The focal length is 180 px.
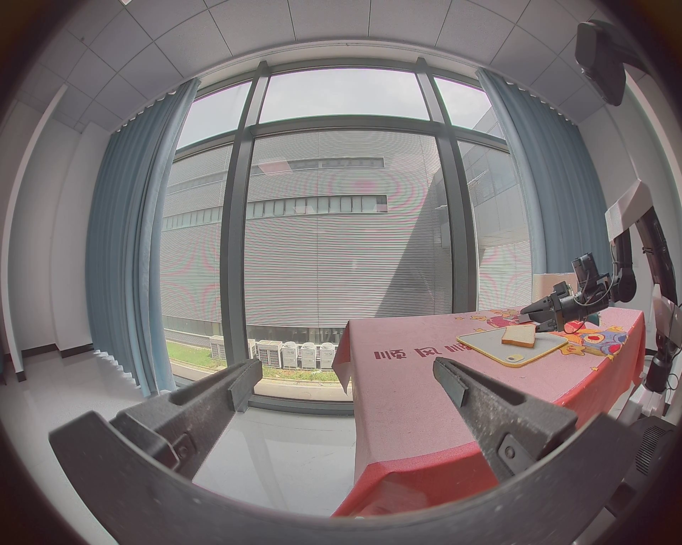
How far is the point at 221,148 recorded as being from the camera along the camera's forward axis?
38.97 inches

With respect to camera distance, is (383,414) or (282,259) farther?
(282,259)

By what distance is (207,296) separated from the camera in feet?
3.25

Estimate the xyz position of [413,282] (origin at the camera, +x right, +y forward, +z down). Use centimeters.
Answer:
(43.6, 106.9, 5.4)

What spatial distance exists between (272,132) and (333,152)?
466mm

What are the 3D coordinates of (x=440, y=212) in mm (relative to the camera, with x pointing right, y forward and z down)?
(639, 1076, -389)

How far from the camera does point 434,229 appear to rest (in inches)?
42.29

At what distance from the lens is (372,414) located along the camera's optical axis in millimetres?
189

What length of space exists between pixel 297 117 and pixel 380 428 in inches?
62.66

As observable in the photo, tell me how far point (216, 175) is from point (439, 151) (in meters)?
1.52

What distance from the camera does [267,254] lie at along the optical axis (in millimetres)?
1045

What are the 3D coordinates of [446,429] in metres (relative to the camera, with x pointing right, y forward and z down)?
(0.115, 0.148, 0.170)

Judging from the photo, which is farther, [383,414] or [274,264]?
[274,264]

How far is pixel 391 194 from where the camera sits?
3.515 ft

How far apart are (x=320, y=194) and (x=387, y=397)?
3.514 ft

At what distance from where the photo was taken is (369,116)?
102.5 cm

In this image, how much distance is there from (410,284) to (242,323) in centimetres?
102.9

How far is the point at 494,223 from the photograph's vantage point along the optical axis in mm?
1027

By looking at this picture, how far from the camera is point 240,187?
3.267 feet

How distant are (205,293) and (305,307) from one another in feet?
2.09
